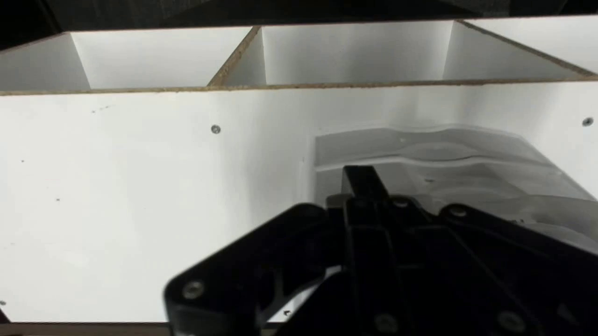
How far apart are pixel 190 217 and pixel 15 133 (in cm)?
16.2

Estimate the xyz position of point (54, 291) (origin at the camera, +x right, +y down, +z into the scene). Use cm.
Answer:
(-28.1, 14.0, 39.2)

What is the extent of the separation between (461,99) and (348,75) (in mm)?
315

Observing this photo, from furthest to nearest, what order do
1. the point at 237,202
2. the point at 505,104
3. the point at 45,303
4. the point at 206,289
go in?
the point at 45,303
the point at 237,202
the point at 505,104
the point at 206,289

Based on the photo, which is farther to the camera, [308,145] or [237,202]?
[237,202]

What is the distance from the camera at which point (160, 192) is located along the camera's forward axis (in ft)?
1.037

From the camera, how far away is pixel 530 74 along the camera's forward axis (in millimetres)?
320

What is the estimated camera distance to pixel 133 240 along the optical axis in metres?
0.348

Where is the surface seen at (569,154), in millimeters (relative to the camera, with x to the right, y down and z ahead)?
(219, -12, 279)

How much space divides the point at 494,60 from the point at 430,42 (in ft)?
0.522

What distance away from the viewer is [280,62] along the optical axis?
550 millimetres

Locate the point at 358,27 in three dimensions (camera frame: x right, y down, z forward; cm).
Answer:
(8.9, -21.6, 52.0)

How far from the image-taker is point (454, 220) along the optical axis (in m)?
0.116

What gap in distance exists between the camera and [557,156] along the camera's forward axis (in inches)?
11.01

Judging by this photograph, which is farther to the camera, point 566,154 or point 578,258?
point 566,154

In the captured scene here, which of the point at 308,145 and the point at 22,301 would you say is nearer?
the point at 308,145

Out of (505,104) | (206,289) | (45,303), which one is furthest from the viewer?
(45,303)

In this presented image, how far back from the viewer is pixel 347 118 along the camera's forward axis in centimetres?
27.2

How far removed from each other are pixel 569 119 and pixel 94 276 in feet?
1.558

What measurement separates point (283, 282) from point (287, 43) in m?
0.483

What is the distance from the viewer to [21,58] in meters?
0.445

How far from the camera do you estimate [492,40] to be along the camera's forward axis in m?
0.394

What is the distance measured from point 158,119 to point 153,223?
113mm
